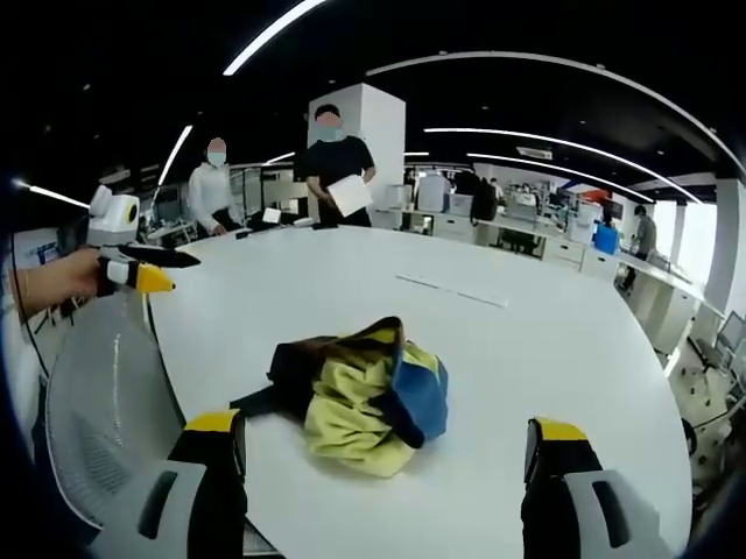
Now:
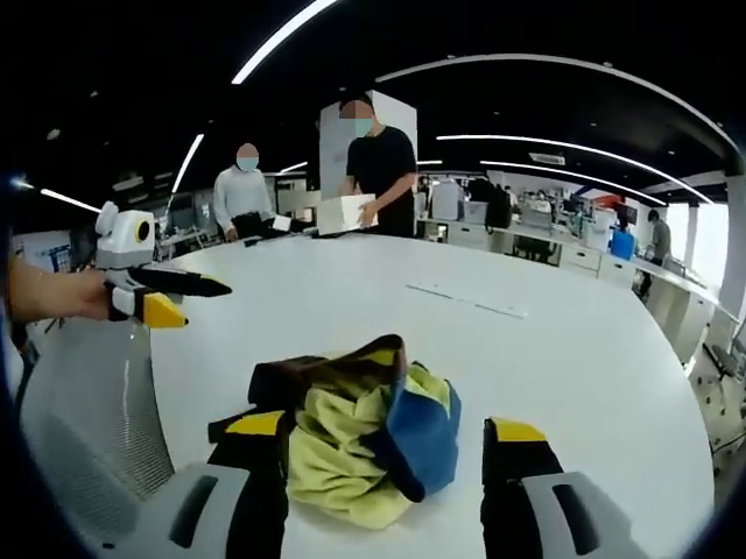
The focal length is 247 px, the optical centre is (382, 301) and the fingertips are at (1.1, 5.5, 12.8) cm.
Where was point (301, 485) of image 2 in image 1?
[324, 440]
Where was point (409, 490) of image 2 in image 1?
[412, 439]
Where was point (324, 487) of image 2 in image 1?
[343, 441]
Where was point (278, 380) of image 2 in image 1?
[297, 356]
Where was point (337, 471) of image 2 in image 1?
[352, 427]
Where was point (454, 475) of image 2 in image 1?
[445, 427]
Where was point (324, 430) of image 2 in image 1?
[340, 394]
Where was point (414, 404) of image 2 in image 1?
[411, 371]
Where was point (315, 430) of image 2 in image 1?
[332, 395]
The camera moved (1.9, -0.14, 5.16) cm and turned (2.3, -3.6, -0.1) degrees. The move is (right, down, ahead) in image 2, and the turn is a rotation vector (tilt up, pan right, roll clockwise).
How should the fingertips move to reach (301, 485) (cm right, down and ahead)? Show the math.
Same point in image 1: (324, 440)
Lens distortion: too large to triangulate
Depth ≈ 13.4 cm
Right of the camera ≈ -5.8 cm
Down from the camera ≈ 13.1 cm
Offset = (right, down, depth) - fingertips = (-5.8, 13.1, 13.4) - (1.1, 5.5, 12.8) = (-6.9, 7.6, 0.6) cm
Is that point where the fingertips would close? no
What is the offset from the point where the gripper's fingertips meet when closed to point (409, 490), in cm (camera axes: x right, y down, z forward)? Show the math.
Same point in image 1: (412, 439)
Lens distortion: too large to triangulate
Depth ≈ 13.5 cm
Right of the camera ≈ 1.9 cm
Down from the camera ≈ 13.2 cm
Offset = (right, down, depth) - fingertips = (1.9, 13.2, 13.5) - (1.1, 5.5, 12.8) = (0.8, 7.7, 0.7) cm
Is that point where the fingertips would close? no
